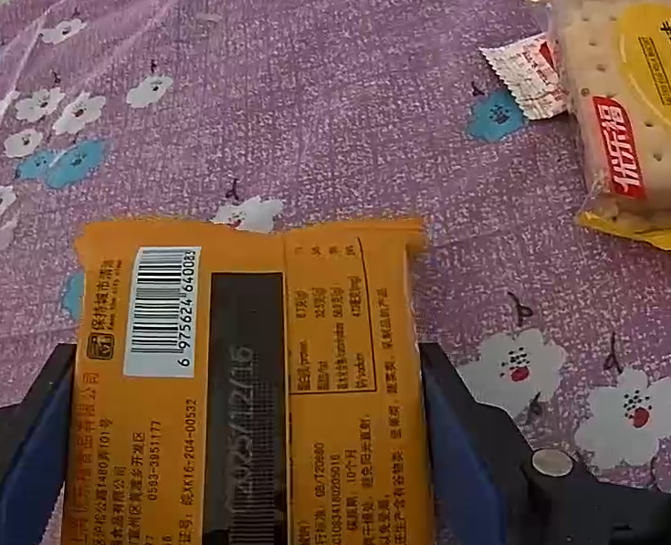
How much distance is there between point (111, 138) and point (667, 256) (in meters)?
0.197

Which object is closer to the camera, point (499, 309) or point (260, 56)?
point (499, 309)

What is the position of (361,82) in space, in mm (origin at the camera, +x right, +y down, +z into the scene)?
(10, -66, 189)

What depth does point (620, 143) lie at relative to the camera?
0.419 feet

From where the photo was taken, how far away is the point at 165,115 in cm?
20.4

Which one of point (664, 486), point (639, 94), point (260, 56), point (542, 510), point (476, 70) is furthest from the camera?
point (260, 56)

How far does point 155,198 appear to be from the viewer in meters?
0.181

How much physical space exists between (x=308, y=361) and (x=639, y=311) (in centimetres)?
8.3

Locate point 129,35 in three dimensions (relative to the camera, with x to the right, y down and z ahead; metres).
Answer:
(-0.097, -0.114, 0.240)

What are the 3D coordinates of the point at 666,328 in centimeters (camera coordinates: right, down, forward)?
(8.2, 1.6, 12.1)

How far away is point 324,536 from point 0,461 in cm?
5.5

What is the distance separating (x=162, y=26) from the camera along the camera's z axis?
230mm

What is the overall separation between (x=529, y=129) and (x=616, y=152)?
1.54 inches

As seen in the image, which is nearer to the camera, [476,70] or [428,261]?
[428,261]

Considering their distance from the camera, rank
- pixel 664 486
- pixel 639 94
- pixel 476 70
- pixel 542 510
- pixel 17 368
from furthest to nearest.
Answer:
pixel 476 70 > pixel 17 368 > pixel 639 94 > pixel 664 486 > pixel 542 510

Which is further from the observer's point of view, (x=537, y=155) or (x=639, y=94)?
(x=537, y=155)

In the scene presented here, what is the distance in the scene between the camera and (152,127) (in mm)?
202

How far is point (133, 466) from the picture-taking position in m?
0.093

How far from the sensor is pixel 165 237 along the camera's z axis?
0.377 ft

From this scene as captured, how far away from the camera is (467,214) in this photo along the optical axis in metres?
0.151

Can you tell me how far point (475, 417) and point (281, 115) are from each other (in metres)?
0.132

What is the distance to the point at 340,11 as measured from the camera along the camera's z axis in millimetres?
214

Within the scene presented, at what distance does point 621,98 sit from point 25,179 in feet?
0.712
